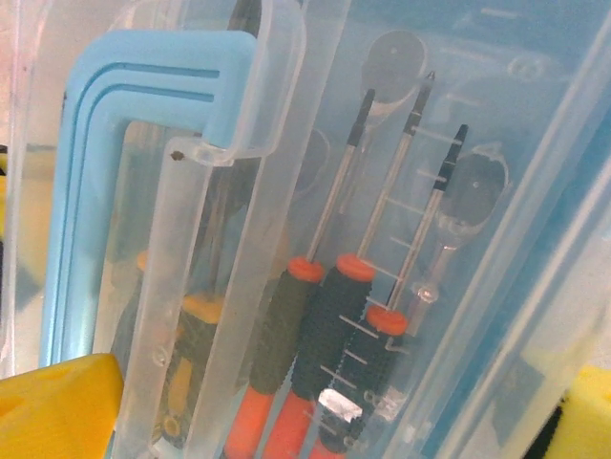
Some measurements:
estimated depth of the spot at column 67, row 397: 74 millimeters
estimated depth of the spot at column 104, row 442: 87 millimeters
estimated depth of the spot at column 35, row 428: 66 millimeters
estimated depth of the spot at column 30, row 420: 65 millimeters
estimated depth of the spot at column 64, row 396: 73 millimeters
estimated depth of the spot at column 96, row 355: 87 millimeters
